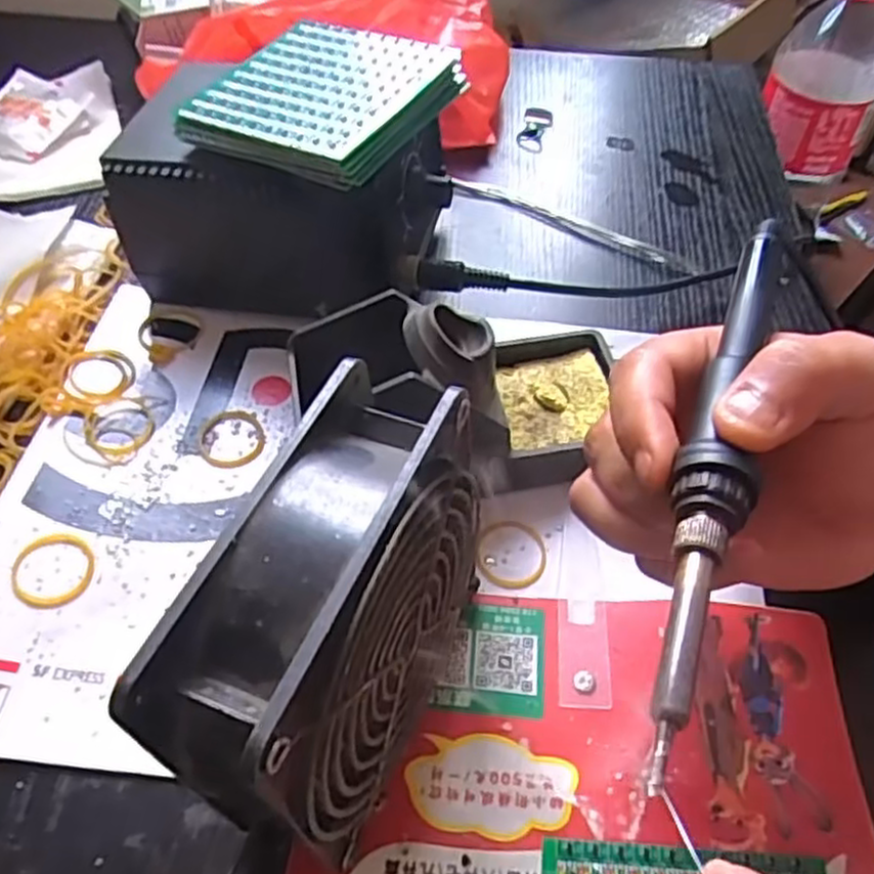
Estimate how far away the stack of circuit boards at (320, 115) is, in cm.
35.7
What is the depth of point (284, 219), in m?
0.35
